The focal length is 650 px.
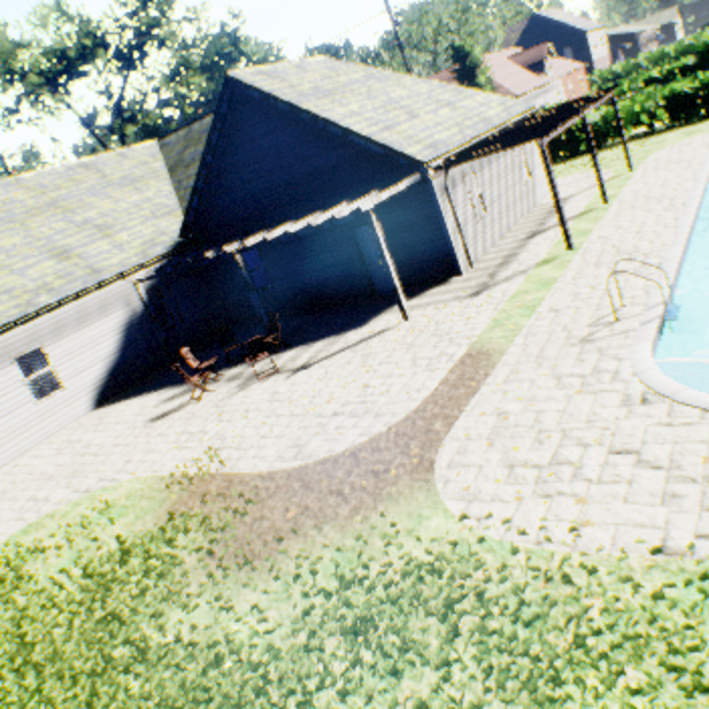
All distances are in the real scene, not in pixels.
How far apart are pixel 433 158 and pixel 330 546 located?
12.4m

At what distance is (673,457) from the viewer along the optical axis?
7593 mm

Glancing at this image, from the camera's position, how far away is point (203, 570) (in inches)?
360

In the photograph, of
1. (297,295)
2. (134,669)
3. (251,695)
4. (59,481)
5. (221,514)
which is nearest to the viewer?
(251,695)

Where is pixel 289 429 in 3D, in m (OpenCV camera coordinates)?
(-1.26, 1.43, 12.76)

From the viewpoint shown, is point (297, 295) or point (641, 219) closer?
point (641, 219)

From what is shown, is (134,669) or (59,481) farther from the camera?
(59,481)

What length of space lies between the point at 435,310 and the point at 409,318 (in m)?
0.71

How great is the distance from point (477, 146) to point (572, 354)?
34.7ft

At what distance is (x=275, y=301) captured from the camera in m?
23.1

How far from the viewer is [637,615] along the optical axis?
579 centimetres

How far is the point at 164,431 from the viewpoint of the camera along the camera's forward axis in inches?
612

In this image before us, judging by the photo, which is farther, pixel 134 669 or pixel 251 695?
pixel 134 669

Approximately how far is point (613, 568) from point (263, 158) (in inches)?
682

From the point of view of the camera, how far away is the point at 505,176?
22505mm

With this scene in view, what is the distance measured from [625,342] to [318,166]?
38.9 ft

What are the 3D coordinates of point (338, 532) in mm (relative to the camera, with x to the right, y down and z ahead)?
(-210, 2352, 8774)

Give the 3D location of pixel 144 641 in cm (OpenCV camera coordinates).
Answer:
(-254, 345, 804)

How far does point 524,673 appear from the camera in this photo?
568cm

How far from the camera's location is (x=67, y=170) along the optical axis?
25243 millimetres

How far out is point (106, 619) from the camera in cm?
888

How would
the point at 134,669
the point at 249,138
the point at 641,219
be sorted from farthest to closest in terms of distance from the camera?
the point at 249,138
the point at 641,219
the point at 134,669

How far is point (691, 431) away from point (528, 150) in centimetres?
1914
